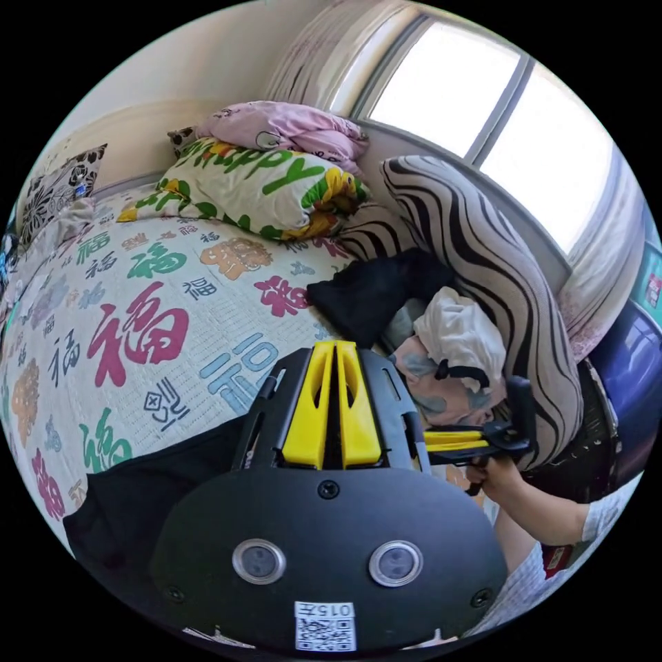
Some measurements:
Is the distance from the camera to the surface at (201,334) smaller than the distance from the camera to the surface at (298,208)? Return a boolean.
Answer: True
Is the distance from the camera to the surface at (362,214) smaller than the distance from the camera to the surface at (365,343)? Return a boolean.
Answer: False
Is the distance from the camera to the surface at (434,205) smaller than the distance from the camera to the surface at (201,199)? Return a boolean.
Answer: True
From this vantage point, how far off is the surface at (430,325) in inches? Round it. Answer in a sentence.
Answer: The surface at (430,325) is at a depth of 18 in.
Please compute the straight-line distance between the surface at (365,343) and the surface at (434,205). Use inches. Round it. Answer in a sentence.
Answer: The surface at (365,343) and the surface at (434,205) sit about 21 in from each other.
